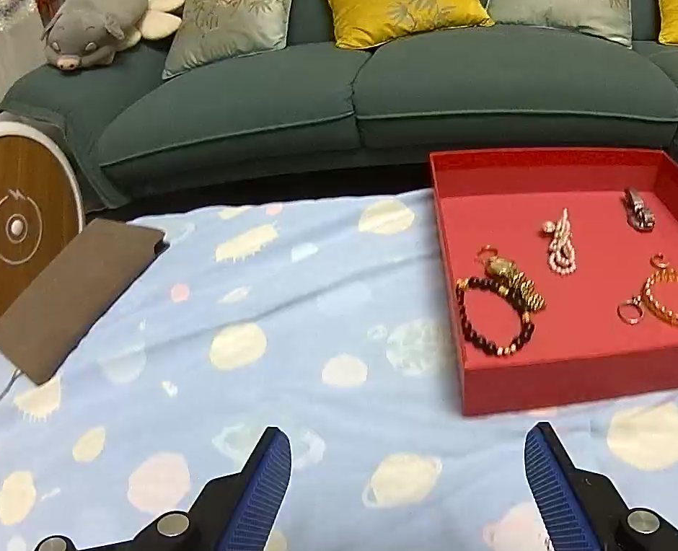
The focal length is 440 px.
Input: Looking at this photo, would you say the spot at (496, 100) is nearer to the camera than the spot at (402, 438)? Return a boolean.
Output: False
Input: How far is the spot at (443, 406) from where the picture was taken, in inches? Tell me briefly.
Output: Close to 9.8 in.
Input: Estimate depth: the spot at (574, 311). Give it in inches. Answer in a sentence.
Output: It's about 11.1 in away.
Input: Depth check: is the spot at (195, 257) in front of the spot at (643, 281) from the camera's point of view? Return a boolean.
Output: False
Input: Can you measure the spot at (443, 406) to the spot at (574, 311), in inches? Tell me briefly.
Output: Estimated: 4.8 in.
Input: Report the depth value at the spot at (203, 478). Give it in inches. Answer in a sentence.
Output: It's roughly 9.6 in from the lens.
